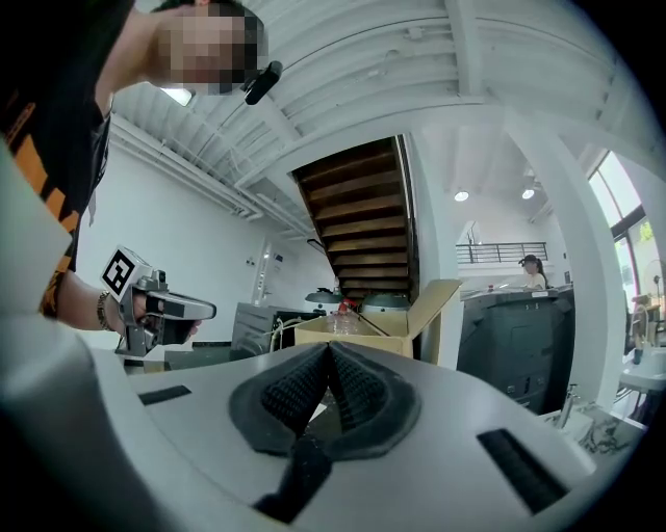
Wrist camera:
- Determine whether the box @ 364,328 is positioned farther from the camera than the surface at 356,268. Write 1 for yes and 0 for no.
- 0
- Is the separation between the surface at 234,147 and the camera under 0.9 m? Write 1 for yes and 0 for no.
- 0
- depth of the surface at 230,162
- 1.79 m
- Give the depth of the surface at 442,206 relative to the camera.
- 0.79 m
- Let me know the depth of the surface at 446,344.
- 0.59 m
- How much larger is the depth of the surface at 386,308 than that of the surface at 393,341?
- 1.02 m
- How much distance lies between the box @ 364,328 and the surface at 446,344, point to point?
- 0.52 m
